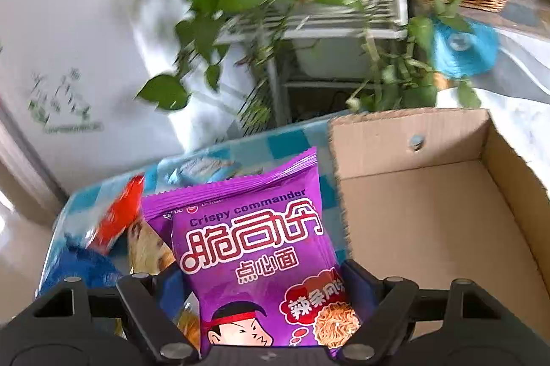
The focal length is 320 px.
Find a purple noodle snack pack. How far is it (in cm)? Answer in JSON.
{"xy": [250, 243], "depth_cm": 12.3}
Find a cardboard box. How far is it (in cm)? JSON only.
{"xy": [438, 213], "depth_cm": 28.1}
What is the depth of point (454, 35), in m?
0.327
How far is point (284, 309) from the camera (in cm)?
11.2
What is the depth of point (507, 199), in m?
0.264
